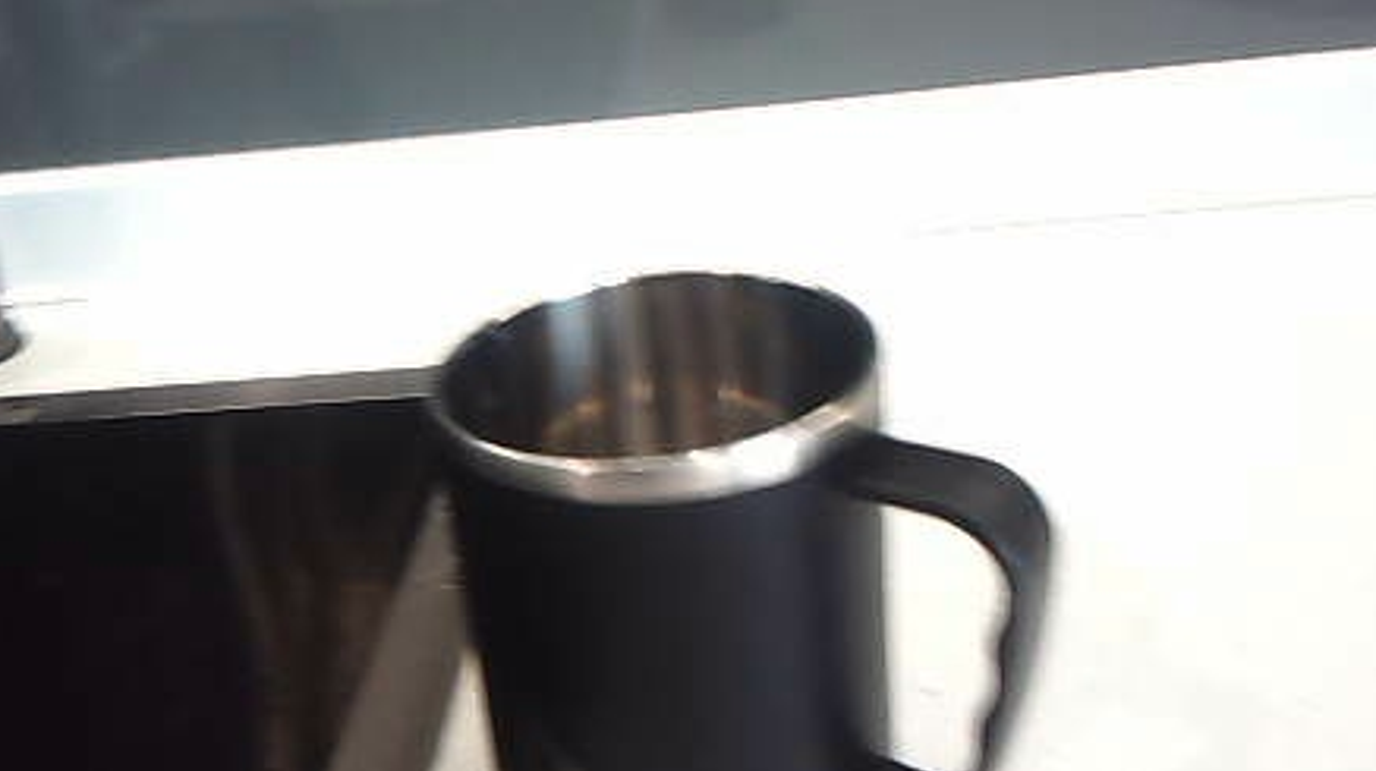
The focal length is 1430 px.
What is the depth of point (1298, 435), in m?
0.425
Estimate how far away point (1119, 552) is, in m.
0.380
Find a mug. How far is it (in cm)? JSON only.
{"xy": [672, 467], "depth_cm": 22.8}
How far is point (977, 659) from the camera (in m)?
0.347
